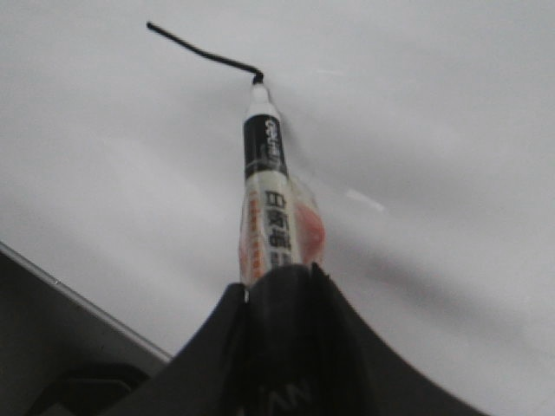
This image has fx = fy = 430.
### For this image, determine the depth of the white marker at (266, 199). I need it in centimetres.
13.2 cm

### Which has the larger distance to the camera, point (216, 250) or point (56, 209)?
point (56, 209)

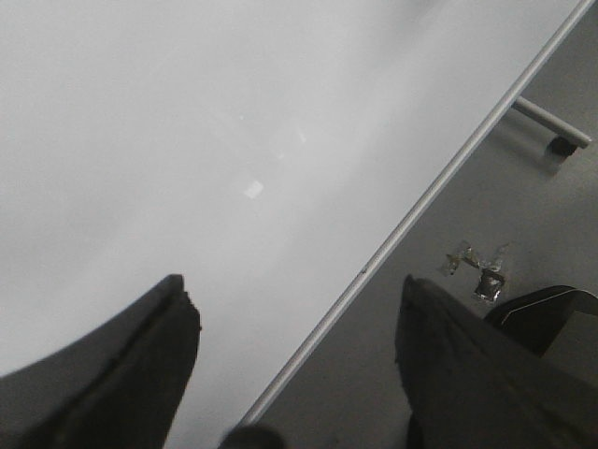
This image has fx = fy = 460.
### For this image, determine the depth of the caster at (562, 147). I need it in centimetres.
113.8 cm

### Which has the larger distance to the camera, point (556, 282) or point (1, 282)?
point (556, 282)

